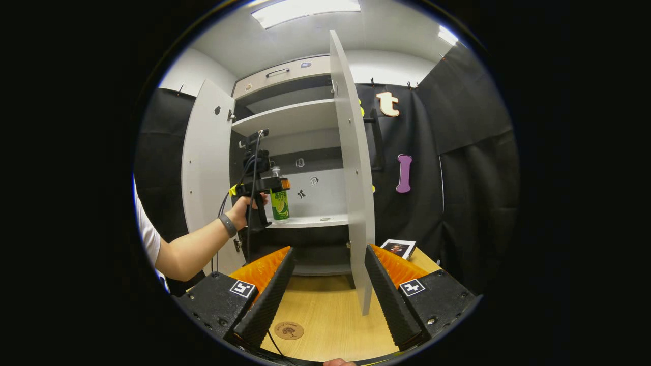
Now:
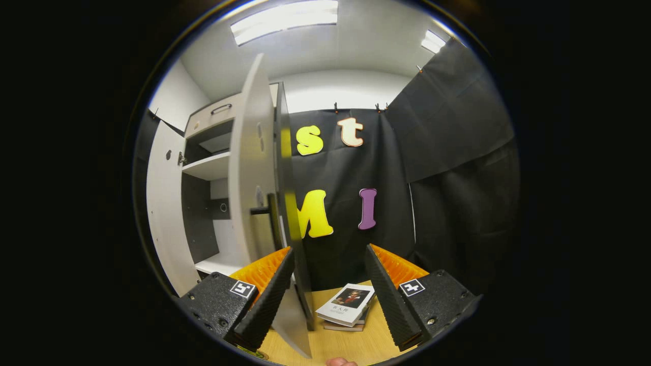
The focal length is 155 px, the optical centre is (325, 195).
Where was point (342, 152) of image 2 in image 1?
[382, 120]
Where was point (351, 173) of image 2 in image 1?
[391, 139]
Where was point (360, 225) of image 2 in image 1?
[397, 189]
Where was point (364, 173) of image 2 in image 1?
[401, 140]
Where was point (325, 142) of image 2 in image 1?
[365, 111]
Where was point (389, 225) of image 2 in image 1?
[421, 192]
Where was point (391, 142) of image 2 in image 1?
[423, 117]
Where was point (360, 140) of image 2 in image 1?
[396, 111]
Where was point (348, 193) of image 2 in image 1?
[388, 157]
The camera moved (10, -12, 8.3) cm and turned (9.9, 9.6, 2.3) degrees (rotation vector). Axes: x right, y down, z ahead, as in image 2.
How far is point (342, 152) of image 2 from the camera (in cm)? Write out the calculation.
Match in image 1: (382, 120)
Lens distortion: too large to triangulate
Estimated depth ≈ 92.1 cm
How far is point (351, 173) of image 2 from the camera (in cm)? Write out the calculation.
Match in image 1: (391, 139)
Lens distortion: too large to triangulate
Estimated depth ≈ 93.1 cm
